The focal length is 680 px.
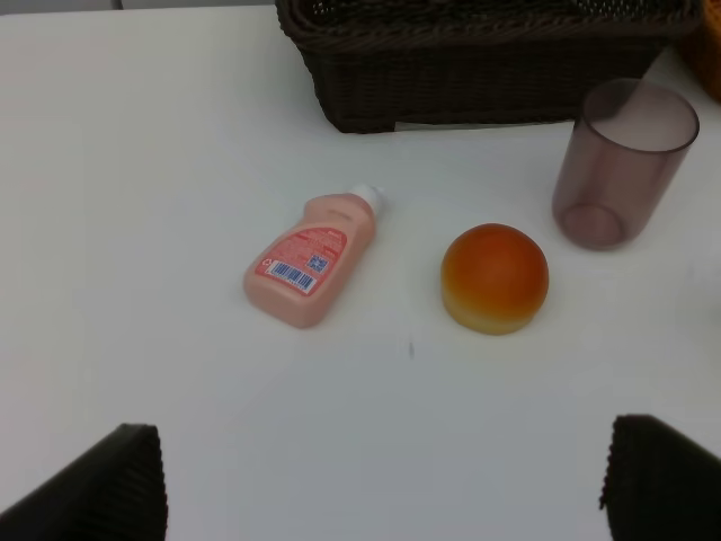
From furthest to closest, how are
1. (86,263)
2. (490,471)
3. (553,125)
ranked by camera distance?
(553,125)
(86,263)
(490,471)

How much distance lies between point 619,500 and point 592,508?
0.933 feet

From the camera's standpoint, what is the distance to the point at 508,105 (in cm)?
55.0

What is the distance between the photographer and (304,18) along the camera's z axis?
0.487 m

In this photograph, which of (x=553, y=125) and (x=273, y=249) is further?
(x=553, y=125)

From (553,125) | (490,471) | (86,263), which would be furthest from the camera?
(553,125)

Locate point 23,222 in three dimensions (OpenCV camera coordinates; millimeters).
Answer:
(-239, -31, 493)

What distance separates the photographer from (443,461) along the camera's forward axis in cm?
38.3

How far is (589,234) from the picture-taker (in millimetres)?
471

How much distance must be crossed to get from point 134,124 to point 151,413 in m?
0.269

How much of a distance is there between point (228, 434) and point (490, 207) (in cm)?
25.3

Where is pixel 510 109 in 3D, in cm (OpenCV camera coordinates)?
(12.2, -12.6, 55.4)

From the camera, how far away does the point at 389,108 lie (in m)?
0.542

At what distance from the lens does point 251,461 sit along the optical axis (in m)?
0.380

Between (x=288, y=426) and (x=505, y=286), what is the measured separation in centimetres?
15.1

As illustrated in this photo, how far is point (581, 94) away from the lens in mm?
540

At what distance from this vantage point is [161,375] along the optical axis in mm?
414

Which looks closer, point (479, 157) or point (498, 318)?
point (498, 318)

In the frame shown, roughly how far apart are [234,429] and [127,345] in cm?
9.2

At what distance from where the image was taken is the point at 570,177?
45.7cm

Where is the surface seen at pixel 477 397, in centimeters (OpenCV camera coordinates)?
(7.0, 7.8, 40.9)

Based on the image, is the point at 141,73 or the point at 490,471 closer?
the point at 490,471

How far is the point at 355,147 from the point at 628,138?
0.684 feet
